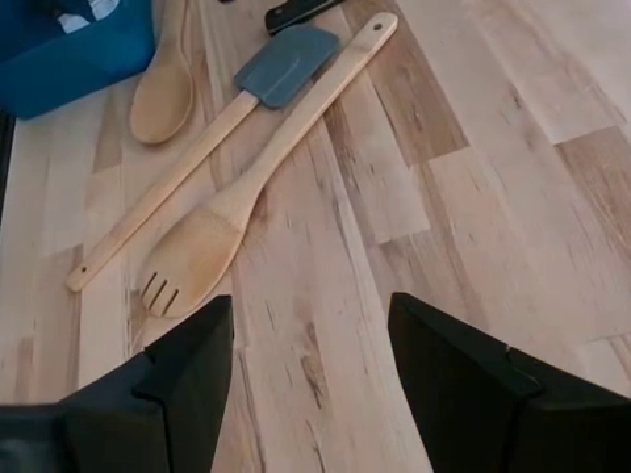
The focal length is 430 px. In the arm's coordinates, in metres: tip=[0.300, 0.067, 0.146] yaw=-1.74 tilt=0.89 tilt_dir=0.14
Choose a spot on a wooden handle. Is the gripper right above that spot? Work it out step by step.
Wooden handle: at (245, 103)
Spot straight below the gripper: (395, 386)
Gap right in the image ≈ -0.094 m
Gap up in the image ≈ 0.228 m
Image right, in the arm's axes = (cos(yaw), sin(yaw)) = (cos(-1.74), sin(-1.74)) = (-0.168, -0.986)
Image up, in the arm's axes = (-sin(yaw), cos(yaw)) = (0.986, -0.168)
Move = gap right * image right + gap up * image up = -0.094 * (-0.168, -0.986) + 0.228 * (0.986, -0.168) = (0.241, 0.054) m
New position = tip + move = (0.300, 0.067) + (0.241, 0.054) = (0.541, 0.121) m
Distance to move = sqrt(0.241^2 + 0.054^2) = 0.247 m
Lined up (within 0.02 m)? 0.247 >= 0.02, so no
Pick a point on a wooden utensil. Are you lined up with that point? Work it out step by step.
Wooden utensil: at (297, 51)
Spot straight below the gripper: (395, 386)
Gap right in the image ≈ -0.047 m
Gap up in the image ≈ 0.273 m
Image right, in the arm's axes = (cos(yaw), sin(yaw)) = (cos(-1.74), sin(-1.74)) = (-0.168, -0.986)
Image up, in the arm's axes = (-sin(yaw), cos(yaw)) = (0.986, -0.168)
Move = gap right * image right + gap up * image up = -0.047 * (-0.168, -0.986) + 0.273 * (0.986, -0.168) = (0.277, 0.000) m
New position = tip + move = (0.300, 0.067) + (0.277, 0.000) = (0.577, 0.067) m
Distance to move = sqrt(0.277^2 + 0.000^2) = 0.277 m
Lined up (within 0.02 m)? 0.277 >= 0.02, so no
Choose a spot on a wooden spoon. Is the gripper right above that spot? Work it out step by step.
Wooden spoon: at (162, 103)
Spot straight below the gripper: (395, 386)
Gap right in the image ≈ -0.178 m
Gap up in the image ≈ 0.255 m
Image right, in the arm's axes = (cos(yaw), sin(yaw)) = (cos(-1.74), sin(-1.74)) = (-0.168, -0.986)
Image up, in the arm's axes = (-sin(yaw), cos(yaw)) = (0.986, -0.168)
Move = gap right * image right + gap up * image up = -0.178 * (-0.168, -0.986) + 0.255 * (0.986, -0.168) = (0.281, 0.133) m
New position = tip + move = (0.300, 0.067) + (0.281, 0.133) = (0.581, 0.200) m
Distance to move = sqrt(0.281^2 + 0.133^2) = 0.311 m
Lined up (within 0.02 m)? 0.311 >= 0.02, so no
